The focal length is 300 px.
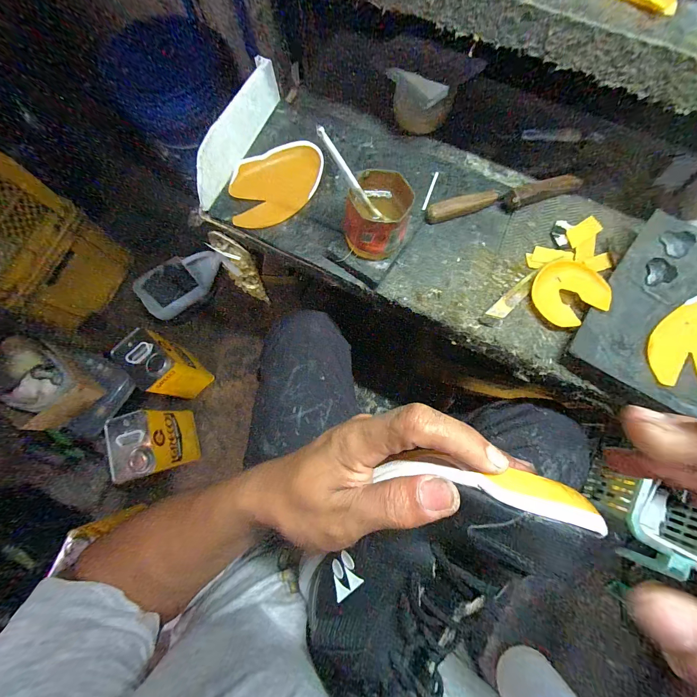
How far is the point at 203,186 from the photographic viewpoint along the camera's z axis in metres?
0.422

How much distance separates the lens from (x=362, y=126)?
0.483 metres

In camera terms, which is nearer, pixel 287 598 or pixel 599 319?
pixel 287 598

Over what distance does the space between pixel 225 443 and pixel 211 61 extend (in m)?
0.982

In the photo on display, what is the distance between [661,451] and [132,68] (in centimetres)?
56.7

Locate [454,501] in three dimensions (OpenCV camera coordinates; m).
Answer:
(0.050, 0.072, 0.139)

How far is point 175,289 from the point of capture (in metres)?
0.920

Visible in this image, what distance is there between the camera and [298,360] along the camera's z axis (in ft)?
1.621

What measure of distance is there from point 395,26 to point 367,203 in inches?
10.92

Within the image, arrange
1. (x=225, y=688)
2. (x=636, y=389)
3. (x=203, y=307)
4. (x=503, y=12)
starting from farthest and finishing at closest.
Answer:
(x=203, y=307) > (x=636, y=389) > (x=503, y=12) > (x=225, y=688)

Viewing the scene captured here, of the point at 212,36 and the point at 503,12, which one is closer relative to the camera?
the point at 503,12

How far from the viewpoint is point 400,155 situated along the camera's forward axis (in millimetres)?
468

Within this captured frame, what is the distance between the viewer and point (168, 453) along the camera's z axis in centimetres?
81.1

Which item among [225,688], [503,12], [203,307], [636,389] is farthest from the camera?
[203,307]

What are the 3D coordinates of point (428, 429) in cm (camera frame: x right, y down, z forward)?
(3.8, 3.8, 14.1)

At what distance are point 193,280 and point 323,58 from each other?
705mm

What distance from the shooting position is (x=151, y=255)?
827 millimetres

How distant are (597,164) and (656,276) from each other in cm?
22.4

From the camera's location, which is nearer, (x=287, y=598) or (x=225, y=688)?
(x=225, y=688)

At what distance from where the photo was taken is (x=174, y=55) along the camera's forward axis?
38.4 centimetres

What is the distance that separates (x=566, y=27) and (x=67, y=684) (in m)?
0.638

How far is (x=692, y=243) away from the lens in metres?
0.375

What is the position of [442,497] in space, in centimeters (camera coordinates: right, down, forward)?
(4.5, 7.1, 14.1)
